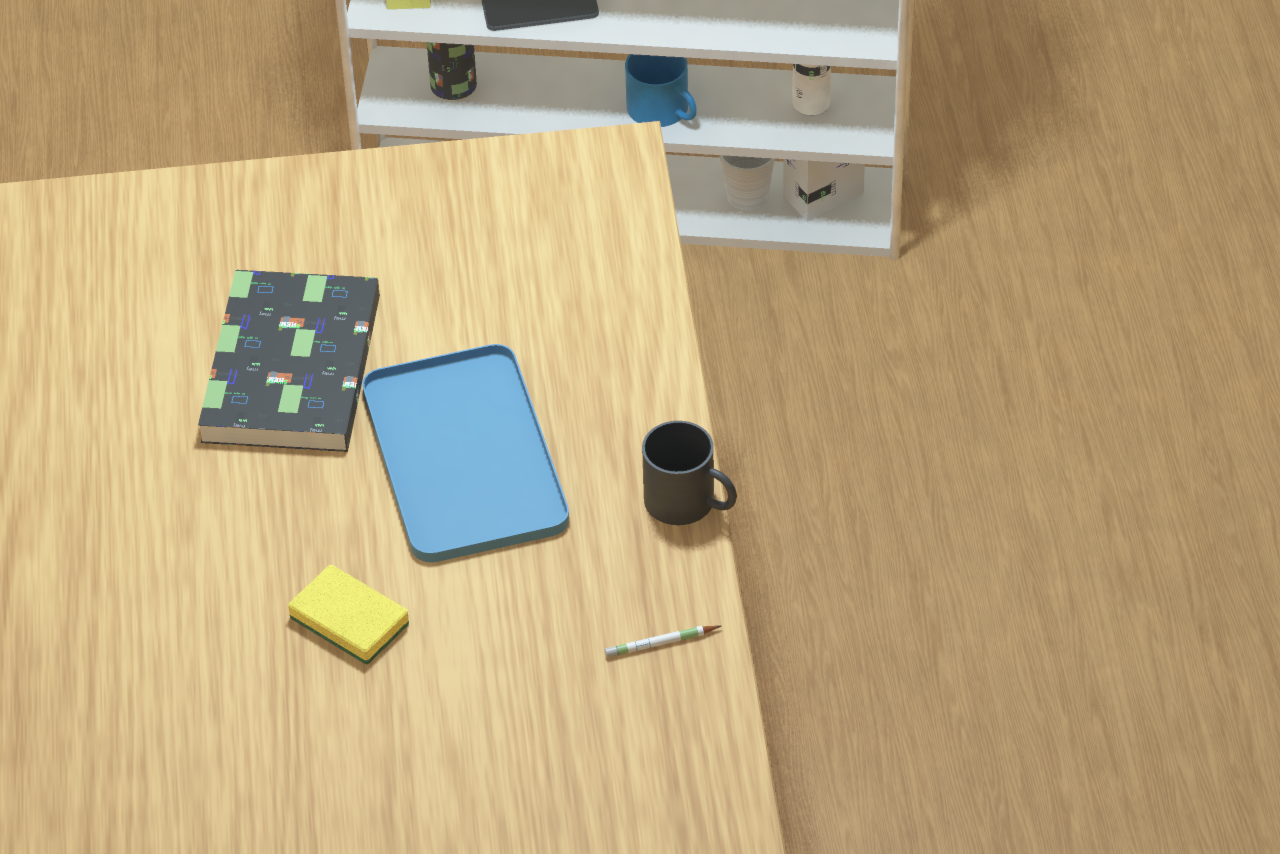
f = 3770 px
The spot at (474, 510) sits four hundred twenty-two centimetres from the camera.
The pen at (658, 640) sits four hundred eight centimetres from the camera.
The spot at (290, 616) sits four hundred twelve centimetres from the camera.
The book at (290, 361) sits four hundred thirty-four centimetres from the camera.
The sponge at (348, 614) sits four hundred nine centimetres from the camera.
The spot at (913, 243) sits five hundred thirty-nine centimetres from the camera.
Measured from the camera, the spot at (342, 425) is four hundred twenty-seven centimetres away.
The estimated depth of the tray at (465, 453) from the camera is four hundred twenty-eight centimetres.
